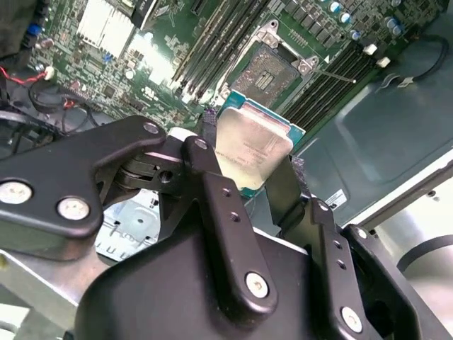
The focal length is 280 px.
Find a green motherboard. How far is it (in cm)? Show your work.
Position in the image: (299, 57)
Edge pixels: (35, 66), (385, 66)
Span in the image = 385 - 35 = 350 px
True span ≈ 36.2 cm
Depth = focal length · true span / span in the image = 280 · 36.2 / 350 = 29.0 cm
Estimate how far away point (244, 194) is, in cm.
16.7
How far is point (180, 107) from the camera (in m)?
0.32
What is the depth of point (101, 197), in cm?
8.9
